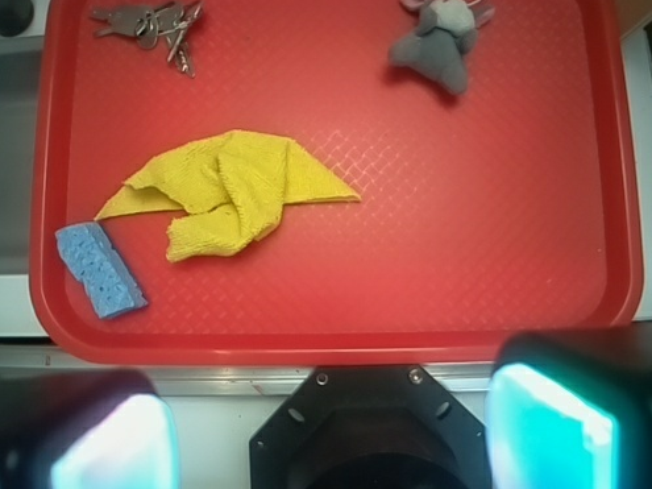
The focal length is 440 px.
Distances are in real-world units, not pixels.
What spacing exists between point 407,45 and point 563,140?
0.411 ft

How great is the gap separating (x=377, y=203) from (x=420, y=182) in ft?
0.106

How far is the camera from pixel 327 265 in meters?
0.281

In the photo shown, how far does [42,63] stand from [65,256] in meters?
0.137

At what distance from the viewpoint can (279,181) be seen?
0.269 m

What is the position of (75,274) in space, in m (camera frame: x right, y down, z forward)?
(-0.155, 0.019, 0.266)

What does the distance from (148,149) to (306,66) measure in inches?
4.72

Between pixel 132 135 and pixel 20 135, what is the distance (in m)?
0.084

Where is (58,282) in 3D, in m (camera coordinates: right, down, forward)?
(-0.174, 0.025, 0.278)

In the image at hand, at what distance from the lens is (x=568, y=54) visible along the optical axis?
0.292 meters

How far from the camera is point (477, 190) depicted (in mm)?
285

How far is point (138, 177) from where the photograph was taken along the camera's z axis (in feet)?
0.907

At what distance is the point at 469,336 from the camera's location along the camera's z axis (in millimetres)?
274

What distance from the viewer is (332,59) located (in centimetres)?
29.3

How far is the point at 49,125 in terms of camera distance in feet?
0.920

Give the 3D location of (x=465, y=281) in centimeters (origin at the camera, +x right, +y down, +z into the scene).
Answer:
(9.1, 2.4, 28.1)

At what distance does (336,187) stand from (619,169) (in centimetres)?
18.9

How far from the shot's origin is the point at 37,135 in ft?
0.919
